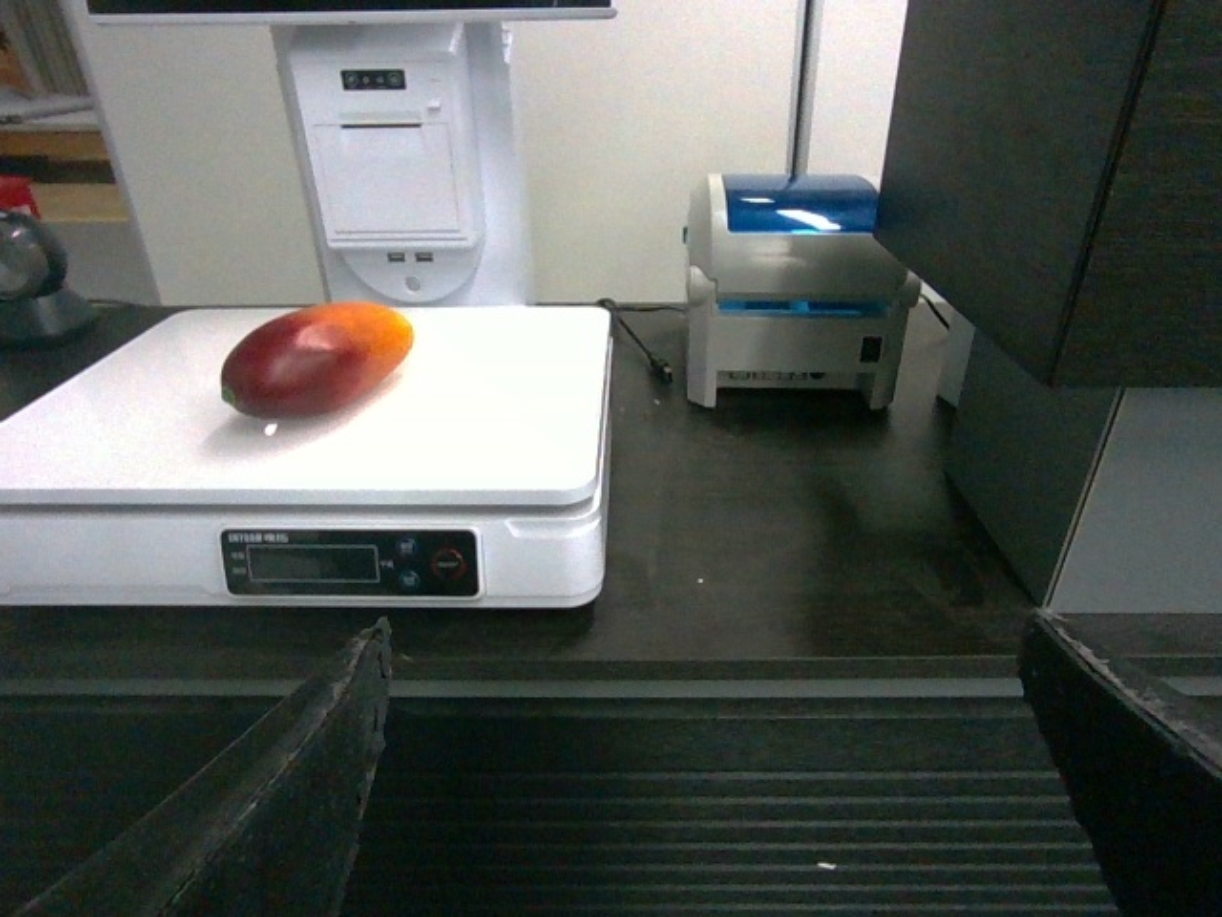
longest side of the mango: 109 millimeters.
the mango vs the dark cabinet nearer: The dark cabinet.
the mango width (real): 61 millimeters.
